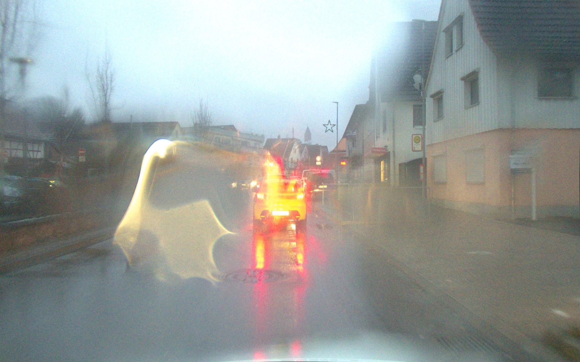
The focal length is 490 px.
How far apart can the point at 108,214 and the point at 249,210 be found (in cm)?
422

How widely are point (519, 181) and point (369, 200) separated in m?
8.50

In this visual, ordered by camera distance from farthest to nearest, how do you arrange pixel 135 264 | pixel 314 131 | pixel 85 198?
pixel 314 131, pixel 85 198, pixel 135 264

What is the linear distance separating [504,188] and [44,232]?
13453 millimetres

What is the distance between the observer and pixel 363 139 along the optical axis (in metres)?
48.4

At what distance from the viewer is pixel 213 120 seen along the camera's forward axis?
143 feet

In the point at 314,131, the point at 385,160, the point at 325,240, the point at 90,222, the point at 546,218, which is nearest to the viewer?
the point at 325,240

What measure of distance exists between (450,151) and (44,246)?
15875 mm

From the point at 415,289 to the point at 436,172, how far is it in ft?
54.6

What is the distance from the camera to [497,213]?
16.3m

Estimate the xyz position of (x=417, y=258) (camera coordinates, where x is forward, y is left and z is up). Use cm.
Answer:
(927, -233, -146)

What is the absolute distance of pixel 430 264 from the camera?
8515 mm

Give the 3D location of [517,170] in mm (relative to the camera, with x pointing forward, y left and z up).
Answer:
(15490, -7061, 231)

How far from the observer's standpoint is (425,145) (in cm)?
2310

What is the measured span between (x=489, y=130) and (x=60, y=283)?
47.0ft

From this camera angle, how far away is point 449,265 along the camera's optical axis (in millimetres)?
8398

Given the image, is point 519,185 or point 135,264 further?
point 519,185

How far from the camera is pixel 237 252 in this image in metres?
9.86

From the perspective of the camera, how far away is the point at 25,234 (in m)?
9.74

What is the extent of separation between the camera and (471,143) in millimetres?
18363

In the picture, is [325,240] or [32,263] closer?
[32,263]

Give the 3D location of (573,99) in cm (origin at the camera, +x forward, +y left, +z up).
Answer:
(1598, -913, 246)

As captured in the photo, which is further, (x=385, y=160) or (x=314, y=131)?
(x=314, y=131)
